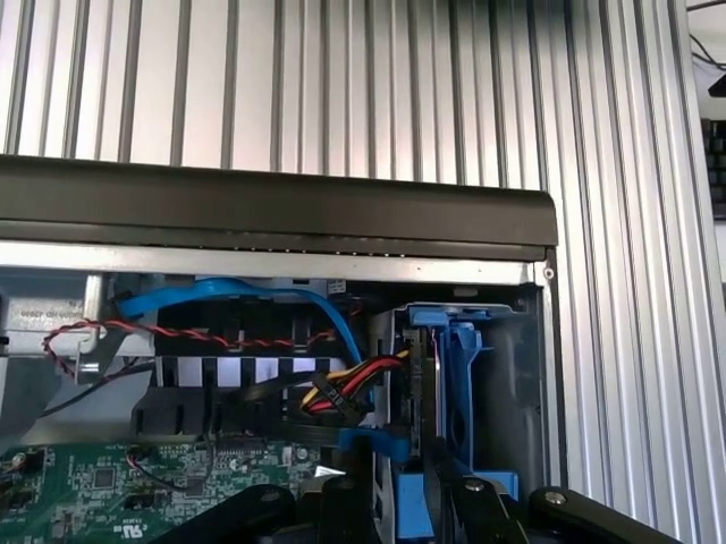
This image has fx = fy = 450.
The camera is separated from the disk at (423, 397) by 205 millimeters.
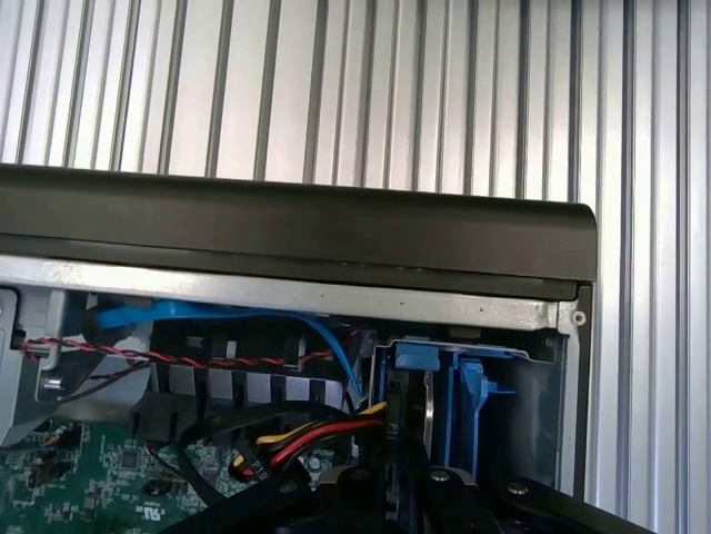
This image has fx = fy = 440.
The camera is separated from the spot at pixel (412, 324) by 174 millimeters.
